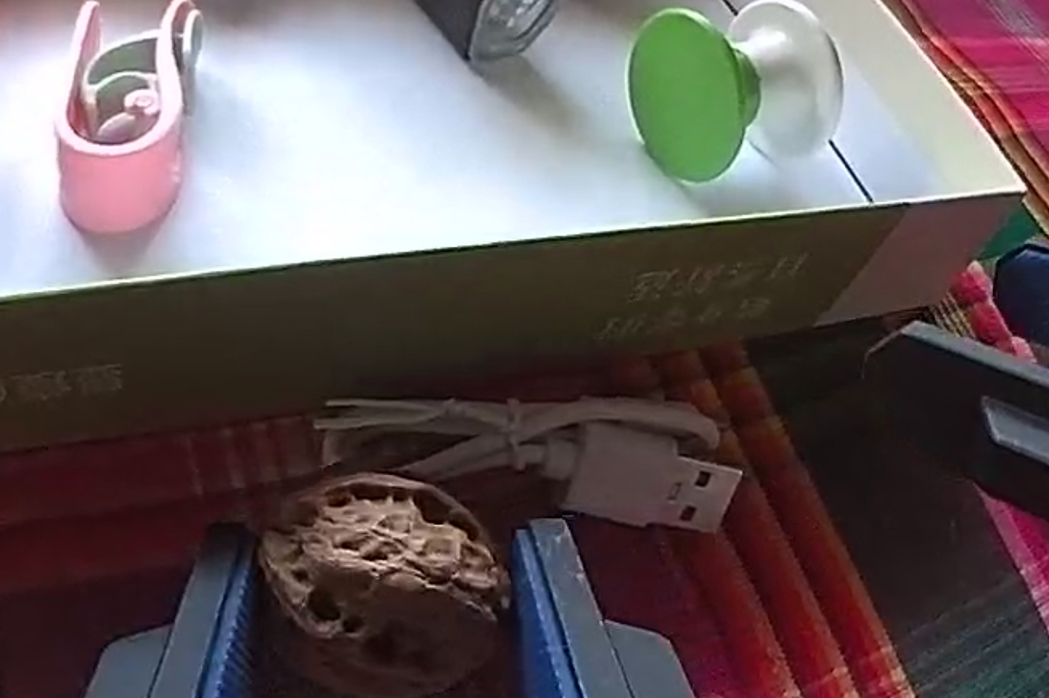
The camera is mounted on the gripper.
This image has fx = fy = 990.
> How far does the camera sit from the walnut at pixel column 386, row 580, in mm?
103 mm
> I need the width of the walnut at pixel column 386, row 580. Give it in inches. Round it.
1 in
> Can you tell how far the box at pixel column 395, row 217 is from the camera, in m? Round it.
0.17 m
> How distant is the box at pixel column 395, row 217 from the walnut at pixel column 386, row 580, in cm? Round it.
8 cm
